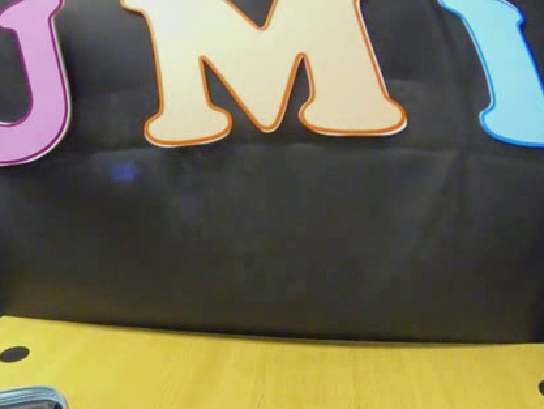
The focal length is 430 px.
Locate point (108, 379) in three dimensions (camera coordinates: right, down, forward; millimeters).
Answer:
(-230, 289, 525)

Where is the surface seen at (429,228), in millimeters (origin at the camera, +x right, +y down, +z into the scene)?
(244, 26, 613)

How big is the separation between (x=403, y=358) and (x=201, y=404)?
0.333 metres

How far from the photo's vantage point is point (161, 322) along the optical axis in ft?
2.157

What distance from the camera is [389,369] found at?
582mm

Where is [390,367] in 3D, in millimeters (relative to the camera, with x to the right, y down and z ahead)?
(198, 260, 585)

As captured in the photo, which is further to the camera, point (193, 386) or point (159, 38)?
point (159, 38)

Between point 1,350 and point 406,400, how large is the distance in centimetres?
68.2

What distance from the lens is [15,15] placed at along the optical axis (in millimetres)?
556

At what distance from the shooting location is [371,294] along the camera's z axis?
2.083 ft

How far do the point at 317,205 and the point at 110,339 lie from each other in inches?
17.10

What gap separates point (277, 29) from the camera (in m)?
0.599

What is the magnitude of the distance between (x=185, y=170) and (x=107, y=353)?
358 millimetres

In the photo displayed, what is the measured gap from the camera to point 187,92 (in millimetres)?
600

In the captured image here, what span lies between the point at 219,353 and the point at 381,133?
0.453 m

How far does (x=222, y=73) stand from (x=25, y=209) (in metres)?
0.415

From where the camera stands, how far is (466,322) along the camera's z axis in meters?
0.637

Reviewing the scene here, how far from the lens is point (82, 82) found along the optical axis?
0.598 metres

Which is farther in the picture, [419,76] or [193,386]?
[419,76]

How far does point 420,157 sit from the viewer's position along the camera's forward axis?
0.600m

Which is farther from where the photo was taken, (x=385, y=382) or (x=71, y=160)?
(x=71, y=160)
